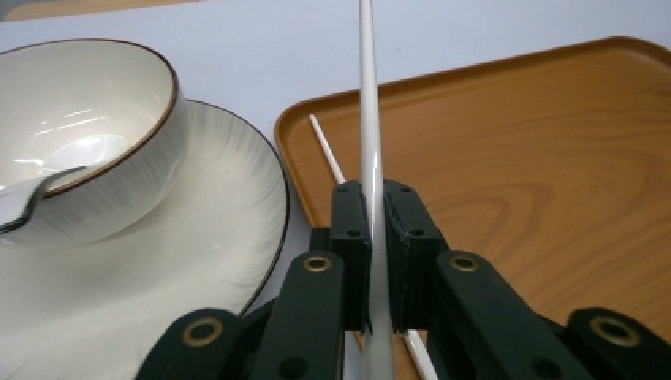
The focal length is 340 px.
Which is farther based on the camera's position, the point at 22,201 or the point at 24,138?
the point at 24,138

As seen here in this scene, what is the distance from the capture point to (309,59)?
30.8 cm

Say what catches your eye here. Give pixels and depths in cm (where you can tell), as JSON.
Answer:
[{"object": "white plate", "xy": [214, 214], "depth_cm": 19.4}, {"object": "metal spoon", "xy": [32, 201], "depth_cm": 10.1}, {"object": "wooden tray", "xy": [515, 159], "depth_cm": 23.7}, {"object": "white bowl", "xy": [79, 119], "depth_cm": 19.0}, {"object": "thin white chopstick", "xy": [369, 95]}]

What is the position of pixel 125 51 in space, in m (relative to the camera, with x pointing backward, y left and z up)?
(-0.182, 0.112, 0.074)

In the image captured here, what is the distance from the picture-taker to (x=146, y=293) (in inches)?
6.53

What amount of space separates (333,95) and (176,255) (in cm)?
15.3

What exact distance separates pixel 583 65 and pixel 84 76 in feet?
1.30

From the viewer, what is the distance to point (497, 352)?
0.05m

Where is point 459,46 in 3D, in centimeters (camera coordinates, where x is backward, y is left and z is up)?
(-33.3, -12.1, 14.0)

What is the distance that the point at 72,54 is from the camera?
0.591ft

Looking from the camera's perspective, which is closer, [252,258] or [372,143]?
[372,143]

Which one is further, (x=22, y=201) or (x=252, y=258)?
(x=252, y=258)

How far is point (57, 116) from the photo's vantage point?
18.4 cm

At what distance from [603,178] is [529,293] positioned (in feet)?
0.38

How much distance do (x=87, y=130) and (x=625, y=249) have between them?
0.31m

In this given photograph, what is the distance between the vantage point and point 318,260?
0.07 metres

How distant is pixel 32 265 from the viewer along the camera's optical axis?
0.17m

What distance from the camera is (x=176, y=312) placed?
160 millimetres
